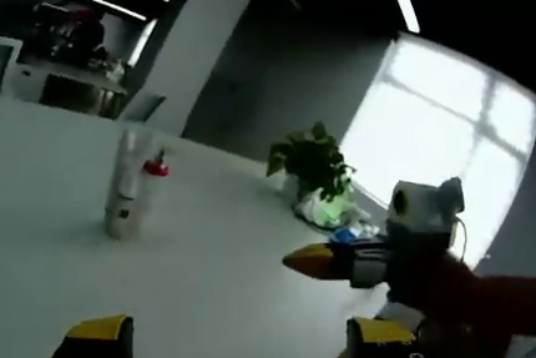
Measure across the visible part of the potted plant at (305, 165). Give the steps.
Real size: about 34.4 cm
Edge pixels: (288, 135), (325, 200)
Size in pixels = sqrt((325 - 288)^2 + (200 - 135)^2) = 75 px
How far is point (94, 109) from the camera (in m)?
3.594
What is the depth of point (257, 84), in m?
3.117
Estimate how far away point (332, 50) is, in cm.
253.8
